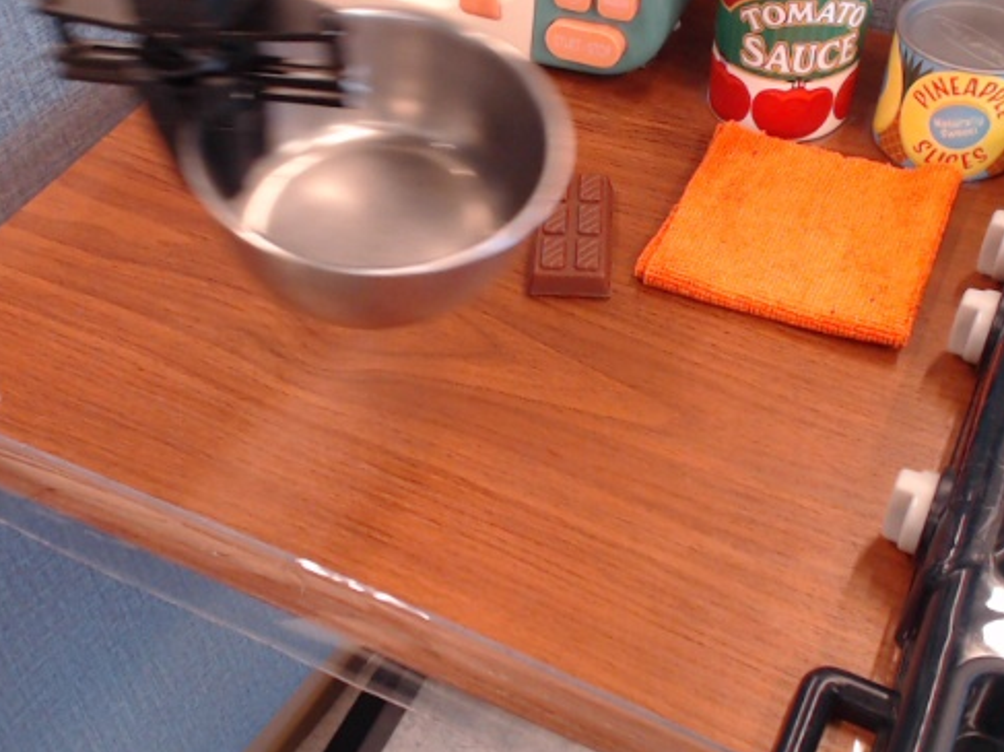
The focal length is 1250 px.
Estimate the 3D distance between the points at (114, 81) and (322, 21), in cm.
7.8
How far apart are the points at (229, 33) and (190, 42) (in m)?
0.012
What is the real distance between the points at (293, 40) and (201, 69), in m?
0.039
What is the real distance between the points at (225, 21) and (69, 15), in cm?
5.4
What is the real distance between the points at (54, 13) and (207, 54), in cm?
4.6
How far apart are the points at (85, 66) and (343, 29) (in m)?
0.093
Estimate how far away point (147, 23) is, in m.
0.369
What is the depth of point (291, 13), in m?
0.371
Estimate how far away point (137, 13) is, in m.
0.377
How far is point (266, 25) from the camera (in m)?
0.367
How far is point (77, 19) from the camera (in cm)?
38.0
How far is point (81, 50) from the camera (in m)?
0.395
